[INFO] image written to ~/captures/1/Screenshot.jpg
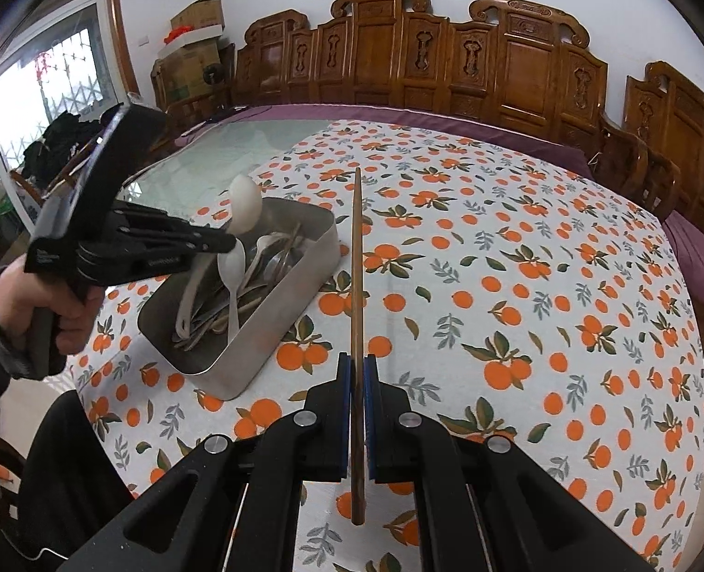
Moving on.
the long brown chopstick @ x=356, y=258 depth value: 15.6cm
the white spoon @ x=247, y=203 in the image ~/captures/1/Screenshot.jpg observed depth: 24.5cm
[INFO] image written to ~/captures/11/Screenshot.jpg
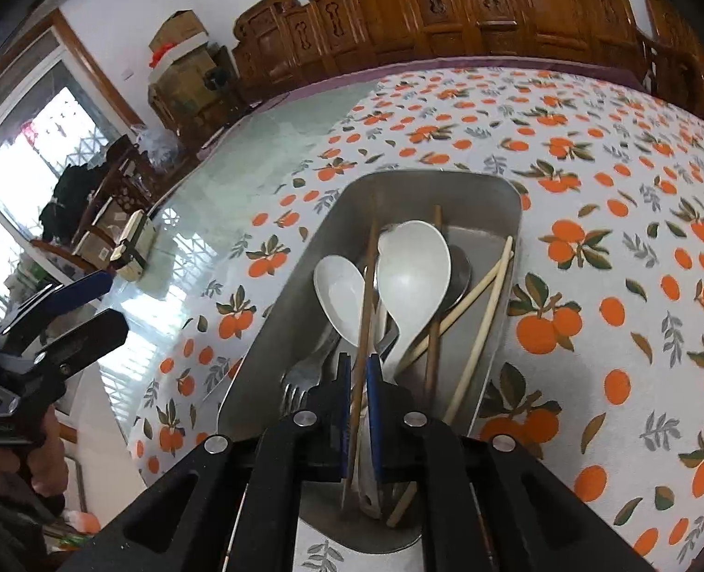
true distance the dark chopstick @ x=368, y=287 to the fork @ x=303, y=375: 7.0cm
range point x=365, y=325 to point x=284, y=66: 169.7cm
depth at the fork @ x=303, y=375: 17.4cm
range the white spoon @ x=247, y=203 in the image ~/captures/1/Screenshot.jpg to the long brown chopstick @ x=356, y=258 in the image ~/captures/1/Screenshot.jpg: 14.8cm
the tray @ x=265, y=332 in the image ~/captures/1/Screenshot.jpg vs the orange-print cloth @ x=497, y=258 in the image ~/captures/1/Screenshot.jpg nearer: the tray
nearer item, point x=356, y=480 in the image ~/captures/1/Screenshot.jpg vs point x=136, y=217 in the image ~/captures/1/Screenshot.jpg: point x=356, y=480 in the image ~/captures/1/Screenshot.jpg
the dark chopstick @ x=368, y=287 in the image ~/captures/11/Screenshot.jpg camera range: 17.8cm
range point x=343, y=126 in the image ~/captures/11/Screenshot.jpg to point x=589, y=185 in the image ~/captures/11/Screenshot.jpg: 36.0cm
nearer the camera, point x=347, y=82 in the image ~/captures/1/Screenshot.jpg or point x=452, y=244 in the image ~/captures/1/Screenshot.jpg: point x=452, y=244 in the image ~/captures/1/Screenshot.jpg
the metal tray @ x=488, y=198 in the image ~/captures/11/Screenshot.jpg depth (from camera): 16.0cm
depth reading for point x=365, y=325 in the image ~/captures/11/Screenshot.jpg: 16.8cm
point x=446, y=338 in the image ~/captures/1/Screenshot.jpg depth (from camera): 23.7cm
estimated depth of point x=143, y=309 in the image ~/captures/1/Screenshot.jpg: 22.1cm
